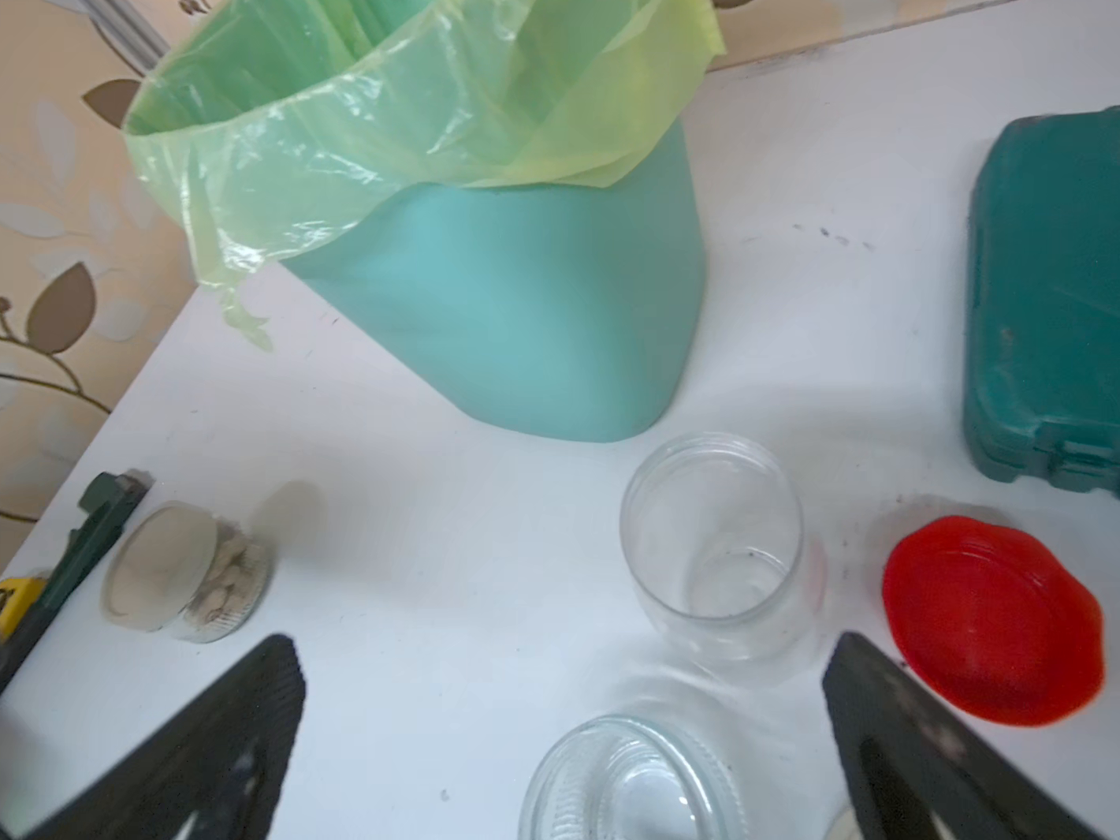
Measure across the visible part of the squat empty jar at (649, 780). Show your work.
Physical size ≈ 10.2 cm
Edge pixels: (530, 780), (735, 780)
Apparent size = 735 - 530 = 205 px
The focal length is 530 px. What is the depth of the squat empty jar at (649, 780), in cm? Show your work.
Depth = focal length × physical size / apparent size = 530 × 10.2 / 205 = 26.4 cm
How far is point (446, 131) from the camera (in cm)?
15.6
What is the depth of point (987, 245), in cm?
26.8
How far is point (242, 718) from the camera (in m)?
0.083
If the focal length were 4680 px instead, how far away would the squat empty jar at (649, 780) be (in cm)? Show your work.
Depth = focal length × physical size / apparent size = 4680 × 10.2 / 205 = 232.9 cm
